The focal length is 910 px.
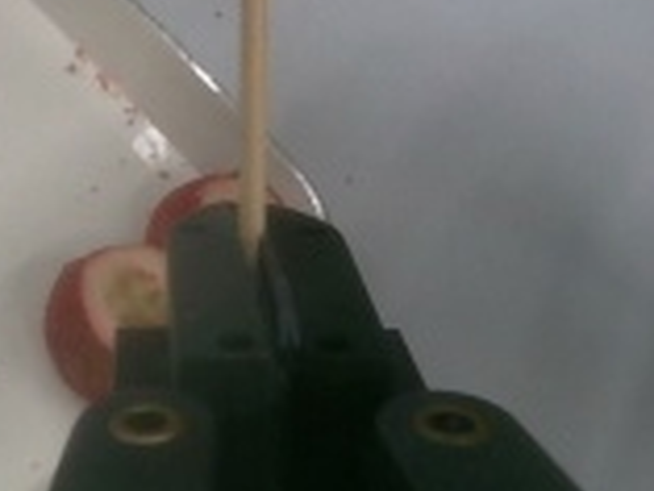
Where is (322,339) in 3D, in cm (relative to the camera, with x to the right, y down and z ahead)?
(-0.1, 0.8, 8.4)

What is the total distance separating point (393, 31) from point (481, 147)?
0.157 ft

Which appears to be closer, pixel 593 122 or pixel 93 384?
pixel 93 384

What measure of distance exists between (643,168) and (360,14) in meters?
0.11

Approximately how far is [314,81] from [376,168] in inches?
1.25

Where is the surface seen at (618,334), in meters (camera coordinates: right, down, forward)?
(0.079, 0.025, 0.271)

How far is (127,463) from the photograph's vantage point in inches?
2.57

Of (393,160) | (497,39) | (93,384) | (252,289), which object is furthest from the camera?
(497,39)

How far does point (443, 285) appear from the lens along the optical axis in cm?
24.3

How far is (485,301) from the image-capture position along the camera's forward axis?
0.814 ft

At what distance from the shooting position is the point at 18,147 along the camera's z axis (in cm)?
18.8

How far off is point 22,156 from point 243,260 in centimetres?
10.7

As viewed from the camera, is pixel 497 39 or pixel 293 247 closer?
pixel 293 247

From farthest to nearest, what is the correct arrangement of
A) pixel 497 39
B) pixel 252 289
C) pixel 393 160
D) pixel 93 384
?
pixel 497 39, pixel 393 160, pixel 93 384, pixel 252 289

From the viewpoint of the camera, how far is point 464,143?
0.28 m

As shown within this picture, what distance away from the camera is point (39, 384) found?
0.532 ft

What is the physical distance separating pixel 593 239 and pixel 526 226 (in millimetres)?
26

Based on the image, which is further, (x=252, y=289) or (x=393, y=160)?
(x=393, y=160)

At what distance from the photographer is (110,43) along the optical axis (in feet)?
0.70

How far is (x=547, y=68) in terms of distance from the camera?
1.099 feet

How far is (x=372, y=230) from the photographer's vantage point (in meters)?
0.24

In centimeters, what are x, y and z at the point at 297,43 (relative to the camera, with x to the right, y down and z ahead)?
(-0.9, -5.9, 26.7)
